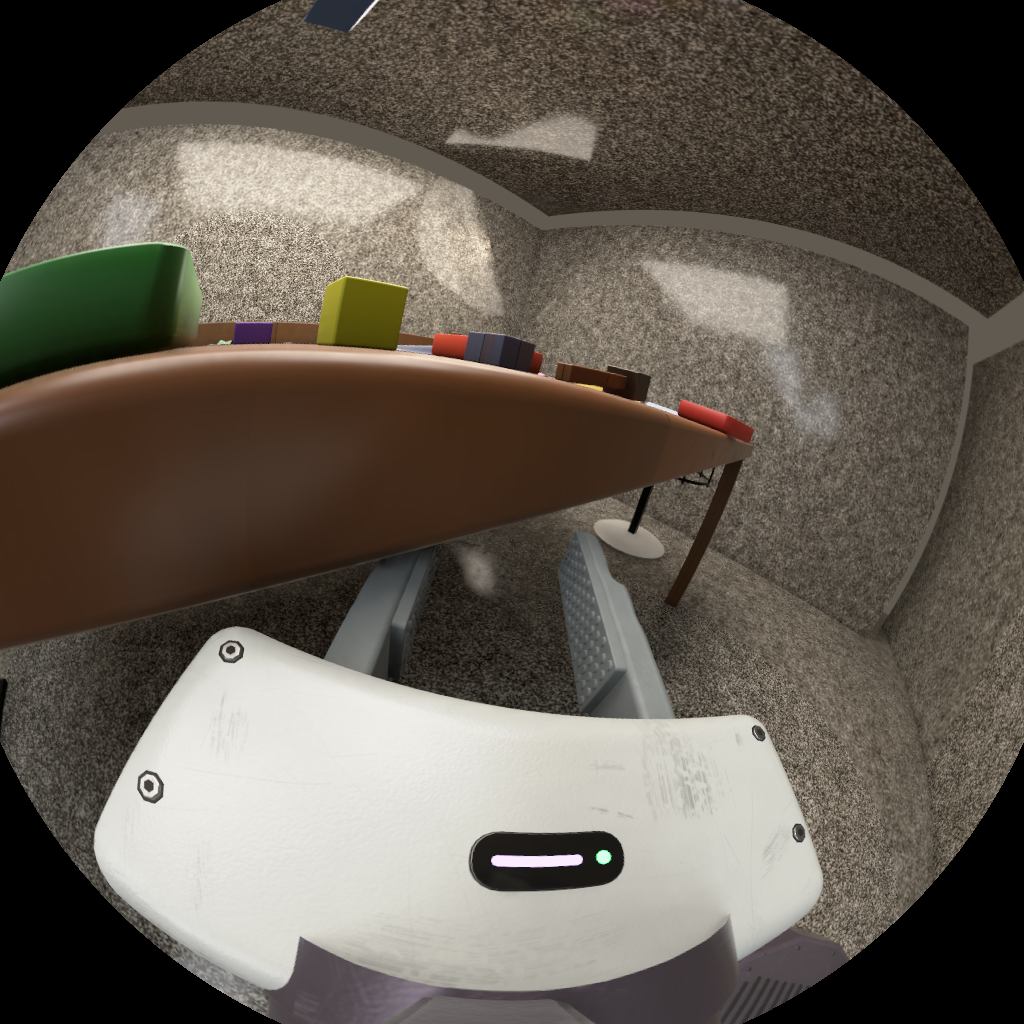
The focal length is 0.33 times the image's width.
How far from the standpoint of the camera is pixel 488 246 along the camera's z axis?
2169 millimetres

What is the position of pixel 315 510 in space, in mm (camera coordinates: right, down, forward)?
(-38, 0, 58)

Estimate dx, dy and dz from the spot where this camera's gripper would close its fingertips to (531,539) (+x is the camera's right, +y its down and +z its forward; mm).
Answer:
(95, 126, 1470)

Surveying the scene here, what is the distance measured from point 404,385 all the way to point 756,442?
2.29 meters

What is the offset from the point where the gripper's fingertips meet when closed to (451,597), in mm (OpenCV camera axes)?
(-204, 284, 963)

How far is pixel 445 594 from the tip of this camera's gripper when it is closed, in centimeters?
103.3

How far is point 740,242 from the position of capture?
1.38 metres

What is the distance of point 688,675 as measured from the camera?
94.4 cm

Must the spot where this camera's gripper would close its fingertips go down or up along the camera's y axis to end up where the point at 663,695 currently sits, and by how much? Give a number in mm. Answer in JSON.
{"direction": "down", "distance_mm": 38}

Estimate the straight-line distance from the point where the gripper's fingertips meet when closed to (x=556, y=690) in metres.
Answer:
0.85

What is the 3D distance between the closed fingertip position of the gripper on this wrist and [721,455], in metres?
0.39

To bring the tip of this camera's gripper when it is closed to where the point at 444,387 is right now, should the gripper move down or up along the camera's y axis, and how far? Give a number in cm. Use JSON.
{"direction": "up", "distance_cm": 3.2}

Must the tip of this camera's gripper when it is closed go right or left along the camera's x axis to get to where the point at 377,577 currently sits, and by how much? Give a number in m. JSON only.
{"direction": "left", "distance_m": 0.032}

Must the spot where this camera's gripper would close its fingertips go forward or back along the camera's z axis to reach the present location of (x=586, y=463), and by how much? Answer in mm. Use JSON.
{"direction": "back", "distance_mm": 21}

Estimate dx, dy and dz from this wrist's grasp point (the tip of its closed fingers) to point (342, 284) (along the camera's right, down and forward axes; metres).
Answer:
(-0.097, -0.137, 0.002)

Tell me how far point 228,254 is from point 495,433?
2.32 metres

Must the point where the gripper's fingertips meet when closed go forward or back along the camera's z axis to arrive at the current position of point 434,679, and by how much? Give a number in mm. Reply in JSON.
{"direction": "forward", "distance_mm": 643}

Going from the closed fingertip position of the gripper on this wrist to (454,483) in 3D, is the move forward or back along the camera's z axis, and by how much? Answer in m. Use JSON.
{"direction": "back", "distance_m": 0.064}

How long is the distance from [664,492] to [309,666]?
95.73 inches

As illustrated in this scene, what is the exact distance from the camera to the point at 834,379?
1.24 m
